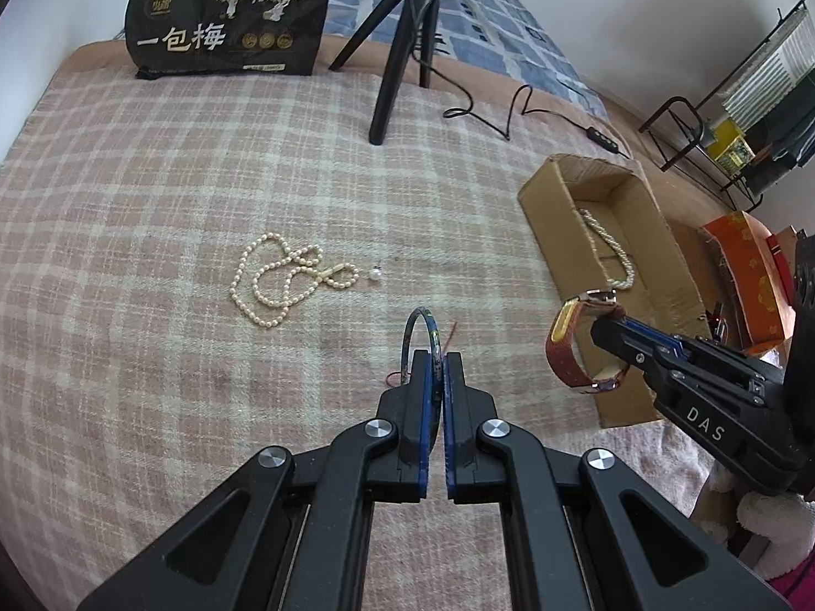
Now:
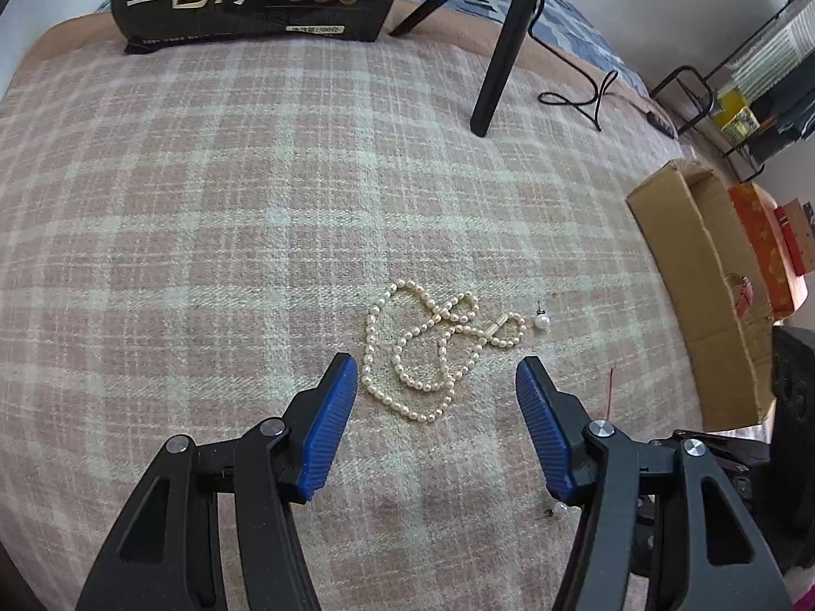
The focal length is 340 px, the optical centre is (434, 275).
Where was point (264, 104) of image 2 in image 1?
[218, 121]
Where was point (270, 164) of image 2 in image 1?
[211, 160]
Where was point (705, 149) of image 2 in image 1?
[701, 183]
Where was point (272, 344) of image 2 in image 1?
[185, 262]
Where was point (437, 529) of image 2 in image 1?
[258, 413]
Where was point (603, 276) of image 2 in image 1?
[461, 253]
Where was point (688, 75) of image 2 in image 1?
[679, 105]
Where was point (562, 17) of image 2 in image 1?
[527, 46]
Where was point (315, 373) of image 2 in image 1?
[204, 282]
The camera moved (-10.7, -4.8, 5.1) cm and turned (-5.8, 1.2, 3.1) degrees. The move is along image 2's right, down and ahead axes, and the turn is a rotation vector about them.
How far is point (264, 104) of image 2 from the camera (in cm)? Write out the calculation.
Same point in image 1: (218, 121)
Lens distortion: too large to triangulate
Depth by eye ~ 17.1 cm
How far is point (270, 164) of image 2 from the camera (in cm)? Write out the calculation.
Same point in image 1: (211, 160)
Lens distortion: too large to triangulate
Depth by eye ~ 15.9 cm
